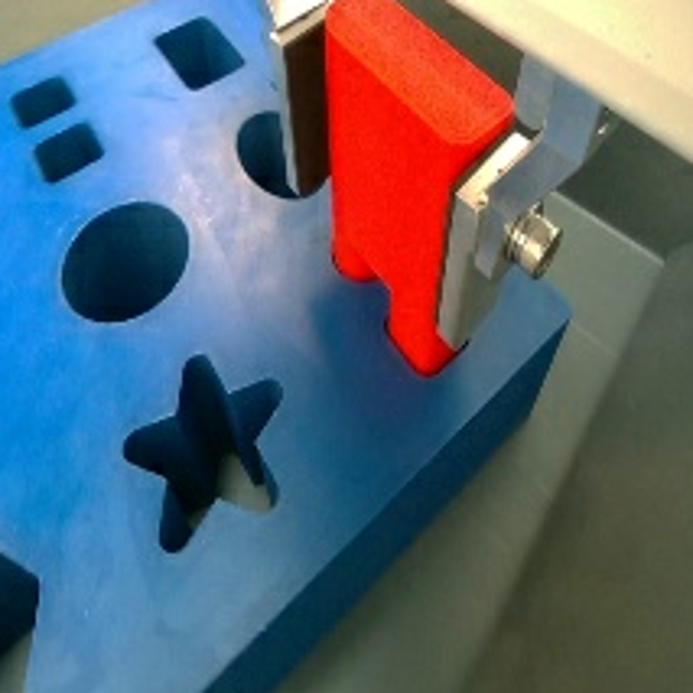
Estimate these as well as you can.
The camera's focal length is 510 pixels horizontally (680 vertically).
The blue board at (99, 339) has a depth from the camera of 159 mm.
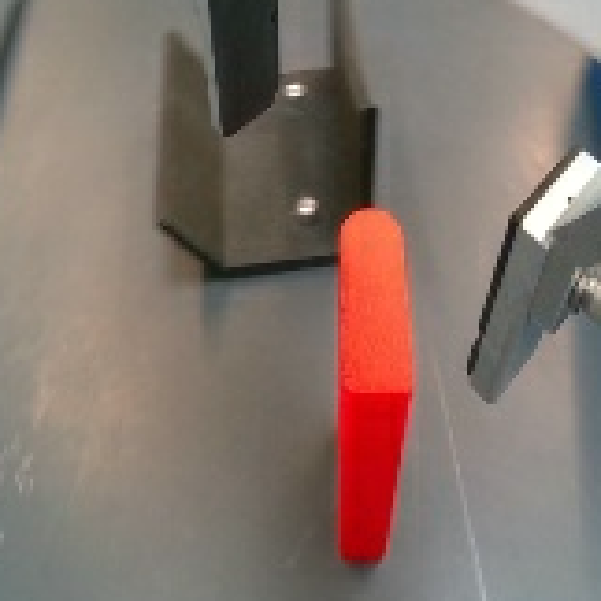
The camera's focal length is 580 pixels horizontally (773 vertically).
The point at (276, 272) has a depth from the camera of 310 mm.
